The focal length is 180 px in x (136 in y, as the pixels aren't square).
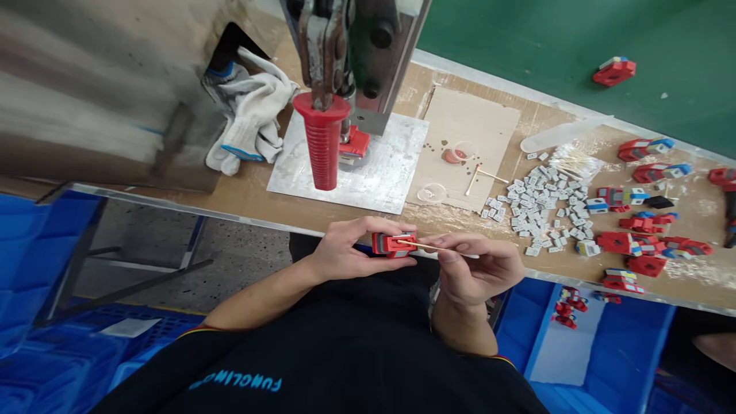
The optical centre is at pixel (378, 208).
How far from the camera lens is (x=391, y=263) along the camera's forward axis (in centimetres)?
18.5

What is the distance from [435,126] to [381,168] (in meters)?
0.133

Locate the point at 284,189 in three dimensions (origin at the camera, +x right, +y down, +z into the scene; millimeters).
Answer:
(-134, -35, 256)

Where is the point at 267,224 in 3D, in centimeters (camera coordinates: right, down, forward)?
(-16.7, 3.2, 27.1)

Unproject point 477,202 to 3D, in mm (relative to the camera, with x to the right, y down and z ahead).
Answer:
(169, -12, 306)

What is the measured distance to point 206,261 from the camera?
0.950m

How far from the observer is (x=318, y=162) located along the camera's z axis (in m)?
0.113

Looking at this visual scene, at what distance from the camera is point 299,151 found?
0.257 m

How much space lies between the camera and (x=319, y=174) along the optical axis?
12.7 cm

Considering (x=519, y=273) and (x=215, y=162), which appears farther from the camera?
(x=215, y=162)

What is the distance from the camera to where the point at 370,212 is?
0.936 feet

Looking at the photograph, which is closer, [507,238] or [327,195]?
[327,195]

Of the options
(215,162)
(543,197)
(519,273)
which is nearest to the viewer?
(519,273)

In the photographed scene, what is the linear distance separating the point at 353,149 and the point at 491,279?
207mm

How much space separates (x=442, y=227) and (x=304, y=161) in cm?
25.4

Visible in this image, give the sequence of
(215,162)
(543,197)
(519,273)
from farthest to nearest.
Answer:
1. (543,197)
2. (215,162)
3. (519,273)

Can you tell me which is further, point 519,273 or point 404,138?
point 404,138

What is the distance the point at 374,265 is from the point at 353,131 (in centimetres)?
18.0

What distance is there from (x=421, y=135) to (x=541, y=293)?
64.2 centimetres

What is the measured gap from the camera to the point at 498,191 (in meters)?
0.312

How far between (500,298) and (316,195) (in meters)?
0.733

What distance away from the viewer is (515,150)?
0.315 metres

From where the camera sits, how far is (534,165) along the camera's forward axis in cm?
32.1
